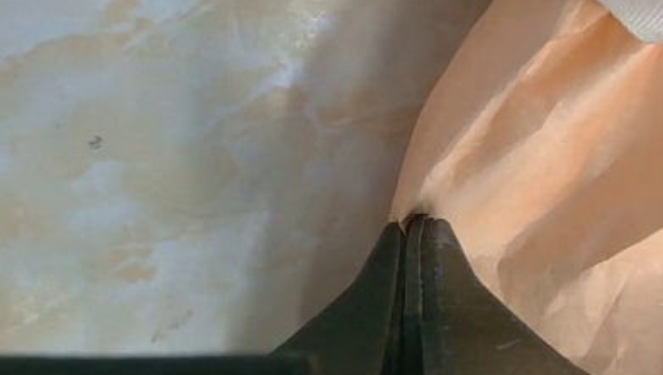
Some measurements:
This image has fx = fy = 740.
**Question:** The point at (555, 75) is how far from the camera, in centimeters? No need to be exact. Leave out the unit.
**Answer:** 14

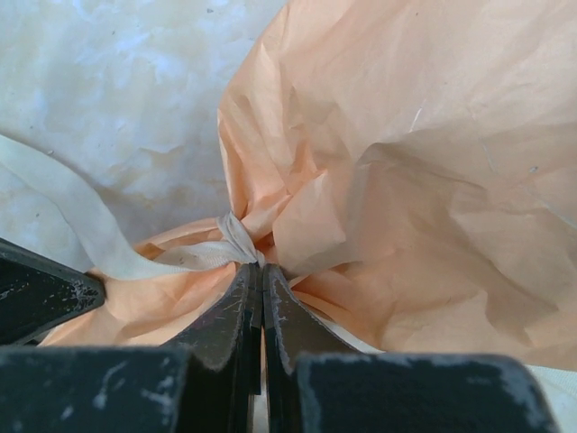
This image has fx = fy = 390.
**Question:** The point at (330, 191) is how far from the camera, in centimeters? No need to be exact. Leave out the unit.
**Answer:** 16

